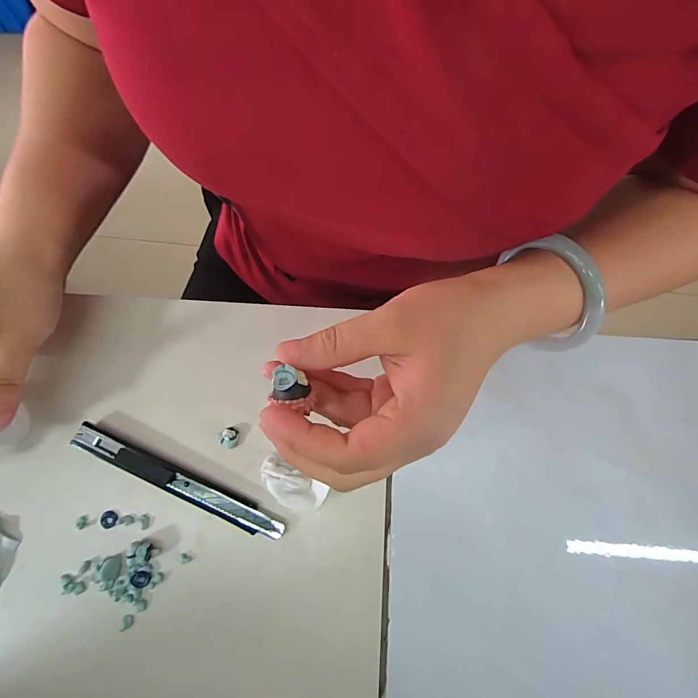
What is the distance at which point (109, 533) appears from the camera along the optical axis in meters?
0.219

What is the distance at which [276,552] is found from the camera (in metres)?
0.219

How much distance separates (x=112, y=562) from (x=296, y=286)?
9.18 inches

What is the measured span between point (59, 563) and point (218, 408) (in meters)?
0.119

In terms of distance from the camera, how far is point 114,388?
24.5 cm

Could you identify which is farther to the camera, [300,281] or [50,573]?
[300,281]

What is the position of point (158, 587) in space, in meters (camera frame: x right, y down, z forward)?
(-0.106, 0.132, 0.212)

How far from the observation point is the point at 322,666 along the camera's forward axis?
20.5 centimetres

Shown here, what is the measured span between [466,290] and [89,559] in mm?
249

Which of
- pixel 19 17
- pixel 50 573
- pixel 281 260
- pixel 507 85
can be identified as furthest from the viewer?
pixel 19 17

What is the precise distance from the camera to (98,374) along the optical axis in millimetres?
245

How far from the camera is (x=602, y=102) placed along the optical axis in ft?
0.415

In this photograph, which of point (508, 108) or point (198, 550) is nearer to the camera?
point (508, 108)

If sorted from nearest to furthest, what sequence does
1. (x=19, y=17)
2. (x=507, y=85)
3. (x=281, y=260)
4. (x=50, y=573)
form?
(x=507, y=85)
(x=50, y=573)
(x=281, y=260)
(x=19, y=17)

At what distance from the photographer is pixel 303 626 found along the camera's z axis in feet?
0.692

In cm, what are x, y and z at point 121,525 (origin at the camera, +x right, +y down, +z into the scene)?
(-13.0, 10.1, 21.9)

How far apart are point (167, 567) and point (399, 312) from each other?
194 mm

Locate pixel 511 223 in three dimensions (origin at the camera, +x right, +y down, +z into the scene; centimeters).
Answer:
(7.2, -5.5, 16.9)

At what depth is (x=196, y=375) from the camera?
247mm

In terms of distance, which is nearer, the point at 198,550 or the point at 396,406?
the point at 396,406

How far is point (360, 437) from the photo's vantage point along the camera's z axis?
0.145m

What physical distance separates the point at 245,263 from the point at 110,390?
0.186m

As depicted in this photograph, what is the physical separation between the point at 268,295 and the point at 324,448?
272 millimetres
